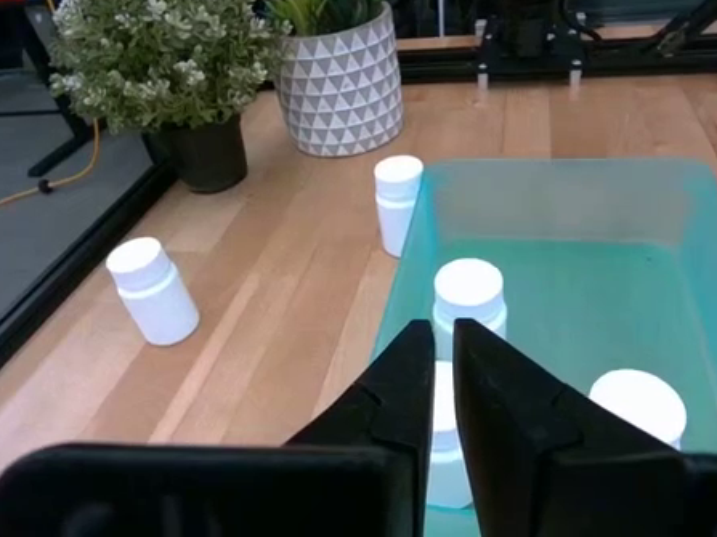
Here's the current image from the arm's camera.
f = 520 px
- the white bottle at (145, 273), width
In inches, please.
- roughly 1.6 in
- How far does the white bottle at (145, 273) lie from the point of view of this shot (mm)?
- roughly 336 mm
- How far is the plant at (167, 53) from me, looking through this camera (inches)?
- roughly 15.7 in
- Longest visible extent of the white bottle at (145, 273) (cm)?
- roughly 7.6 cm
